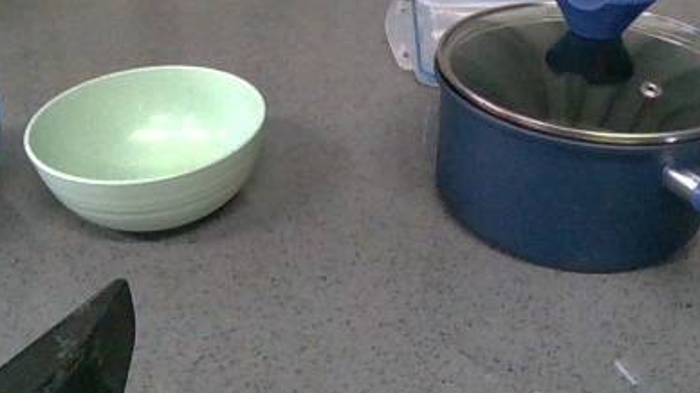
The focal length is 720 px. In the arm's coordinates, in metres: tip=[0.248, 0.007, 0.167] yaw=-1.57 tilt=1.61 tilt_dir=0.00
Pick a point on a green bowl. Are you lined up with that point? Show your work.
Green bowl: pixel (148, 146)
Where the gripper would land if it went straight down: below the picture
Gap right in the picture ≈ -0.148 m
Gap up in the picture ≈ 0.333 m
Picture right, in the arm's axes = (cos(yaw), sin(yaw)) = (cos(-1.57), sin(-1.57)) = (0.001, -1.000)
Picture up, in the arm's axes = (-sin(yaw), cos(yaw)) = (1.000, 0.001)
Move = gap right × picture right + gap up × picture up = -0.148 × (0.001, -1.000) + 0.333 × (1.000, 0.001) = (0.333, 0.148) m
New position = tip + move = (0.248, 0.007) + (0.333, 0.148) = (0.581, 0.155) m
Length of the move = √(0.333² + 0.148²) = 0.364 m
Lined up (within 0.02 m)? 0.364 ≥ 0.02, so no
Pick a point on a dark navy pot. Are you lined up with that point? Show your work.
Dark navy pot: pixel (596, 139)
Where the gripper would land if it went straight down: below the picture
Gap right in the picture ≈ 0.098 m
Gap up in the picture ≈ 0.212 m
Picture right, in the arm's axes = (cos(yaw), sin(yaw)) = (cos(-1.57), sin(-1.57)) = (0.001, -1.000)
Picture up, in the arm's axes = (-sin(yaw), cos(yaw)) = (1.000, 0.001)
Move = gap right × picture right + gap up × picture up = 0.098 × (0.001, -1.000) + 0.212 × (1.000, 0.001) = (0.212, -0.098) m
New position = tip + move = (0.248, 0.007) + (0.212, -0.098) = (0.460, -0.091) m
Length of the move = √(0.212² + (-0.098)²) = 0.234 m
Lined up (within 0.02 m)? 0.234 ≥ 0.02, so no
